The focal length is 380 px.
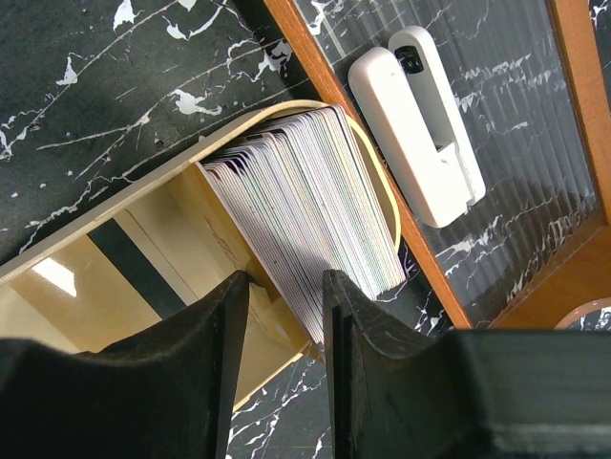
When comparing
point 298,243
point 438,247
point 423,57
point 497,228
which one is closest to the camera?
point 298,243

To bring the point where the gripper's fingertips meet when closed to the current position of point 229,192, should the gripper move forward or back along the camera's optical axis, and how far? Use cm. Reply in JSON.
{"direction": "back", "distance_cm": 2.1}

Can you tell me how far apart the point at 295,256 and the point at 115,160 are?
9.1cm

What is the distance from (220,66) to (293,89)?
0.038 meters

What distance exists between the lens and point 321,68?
0.165 meters

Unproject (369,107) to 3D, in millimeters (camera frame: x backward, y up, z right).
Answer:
(-195, 65, 33)

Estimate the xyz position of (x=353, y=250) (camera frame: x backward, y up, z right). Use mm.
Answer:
(-154, -7, 19)

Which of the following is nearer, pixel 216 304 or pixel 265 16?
pixel 216 304

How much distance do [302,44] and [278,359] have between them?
14.0 cm

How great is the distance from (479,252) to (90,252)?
24.9cm

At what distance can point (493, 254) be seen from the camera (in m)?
0.283

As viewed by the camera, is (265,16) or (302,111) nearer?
(302,111)

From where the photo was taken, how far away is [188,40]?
16.4 centimetres

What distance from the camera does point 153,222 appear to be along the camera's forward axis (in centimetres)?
17.0

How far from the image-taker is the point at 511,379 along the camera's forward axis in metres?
0.032

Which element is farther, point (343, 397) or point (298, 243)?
point (298, 243)

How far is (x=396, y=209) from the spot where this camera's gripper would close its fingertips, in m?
0.064

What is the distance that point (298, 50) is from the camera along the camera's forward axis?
16.0 centimetres

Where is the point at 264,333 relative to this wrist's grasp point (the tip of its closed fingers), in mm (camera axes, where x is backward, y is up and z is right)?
(-38, -33, -13)

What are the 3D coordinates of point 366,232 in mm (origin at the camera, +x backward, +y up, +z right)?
(-155, 0, 25)

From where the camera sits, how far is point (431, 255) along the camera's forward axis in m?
0.220

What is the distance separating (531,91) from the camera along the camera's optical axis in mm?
258

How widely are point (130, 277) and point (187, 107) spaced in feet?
0.269

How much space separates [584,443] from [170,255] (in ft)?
0.562

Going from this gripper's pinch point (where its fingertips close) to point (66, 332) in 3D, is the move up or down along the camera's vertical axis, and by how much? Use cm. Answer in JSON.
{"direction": "down", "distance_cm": 2.7}

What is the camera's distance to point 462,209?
0.708ft

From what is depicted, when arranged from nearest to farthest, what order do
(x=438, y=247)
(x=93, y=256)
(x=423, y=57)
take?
(x=93, y=256), (x=423, y=57), (x=438, y=247)
